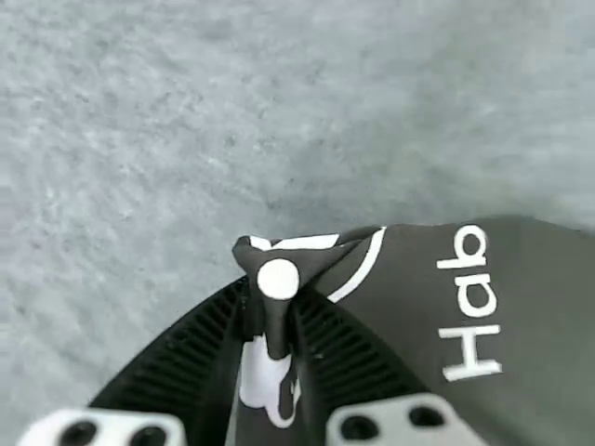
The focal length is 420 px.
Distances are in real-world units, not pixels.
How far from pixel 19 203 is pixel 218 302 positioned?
8.3cm

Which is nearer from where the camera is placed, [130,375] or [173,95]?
[130,375]

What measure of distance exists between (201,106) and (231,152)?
19 millimetres

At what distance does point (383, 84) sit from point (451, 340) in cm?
8.9

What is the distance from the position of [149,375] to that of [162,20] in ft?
0.37

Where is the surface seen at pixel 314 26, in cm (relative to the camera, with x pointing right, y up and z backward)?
(1.0, 6.6, -14.6)

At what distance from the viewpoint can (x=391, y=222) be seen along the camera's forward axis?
0.16m

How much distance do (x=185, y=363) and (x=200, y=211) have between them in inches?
2.66

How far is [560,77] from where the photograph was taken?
16.5 cm

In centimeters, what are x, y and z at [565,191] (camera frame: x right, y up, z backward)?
(11.2, 1.0, -17.1)

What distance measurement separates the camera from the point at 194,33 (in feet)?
0.47

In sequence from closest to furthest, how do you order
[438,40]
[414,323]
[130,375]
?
[130,375]
[414,323]
[438,40]

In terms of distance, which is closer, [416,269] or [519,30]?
[416,269]

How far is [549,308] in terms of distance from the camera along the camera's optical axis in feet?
0.42

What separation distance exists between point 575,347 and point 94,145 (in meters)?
0.17

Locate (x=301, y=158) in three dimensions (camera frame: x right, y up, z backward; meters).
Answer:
(0.005, 0.021, -0.150)

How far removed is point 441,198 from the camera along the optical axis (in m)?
0.16

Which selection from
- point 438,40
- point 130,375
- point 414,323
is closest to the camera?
point 130,375

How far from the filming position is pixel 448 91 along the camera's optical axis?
0.16m

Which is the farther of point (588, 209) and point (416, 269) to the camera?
point (588, 209)

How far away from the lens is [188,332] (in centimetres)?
9.8

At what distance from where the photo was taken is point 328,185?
0.15 meters

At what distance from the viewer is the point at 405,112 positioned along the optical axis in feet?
0.51
